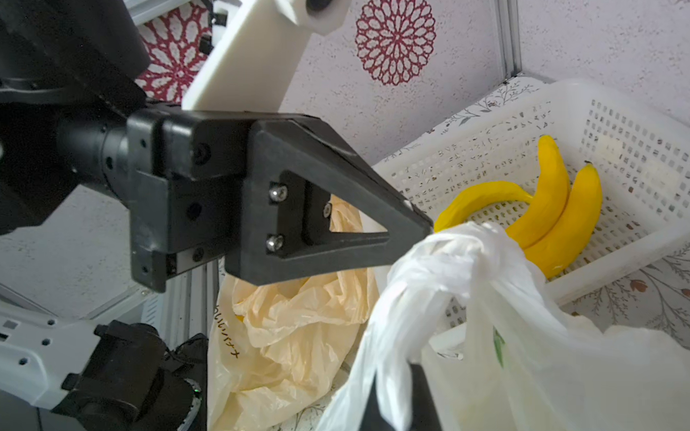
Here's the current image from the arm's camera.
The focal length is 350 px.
Which has the larger distance to the camera, the point at [645, 91] or the point at [623, 194]?
the point at [645, 91]
what is distance of the point at [113, 247] to the camera
[cm] A rough figure will do.
70 cm
How far away does the point at [626, 255] sit from the point where this was shot in cm? A rough figure will do.
26 cm
How far away from the viewer does the point at [584, 109] sit in cm? A rough figure will do.
42 cm
Checking: how far is the point at [381, 8] from my camera right now in cm? A rough figure will do.
60 cm
Can you measure the point at [623, 194] to the point at [584, 109] in cm? A rough figure will do.
12 cm
Tell me the distance from the viewpoint to the point at [638, 233]. [cm] A rough figure will do.
36 cm
Any idea how far the point at [381, 8] is from the point at [638, 233] in cm? A rough figure will do.
53 cm
